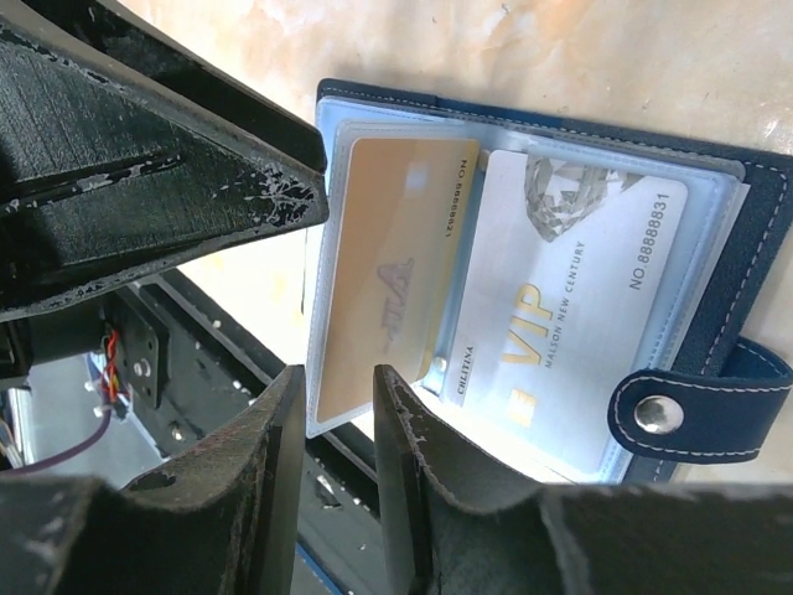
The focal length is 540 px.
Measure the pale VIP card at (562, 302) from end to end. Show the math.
Real size ≈ 8.9 cm
Edge pixels: (532, 455), (590, 166)
Size in pixels = √((590 - 532)² + (455 - 166)²) = 295 px
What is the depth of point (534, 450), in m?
0.168
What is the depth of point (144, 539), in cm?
4.2
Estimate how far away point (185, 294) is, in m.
0.344
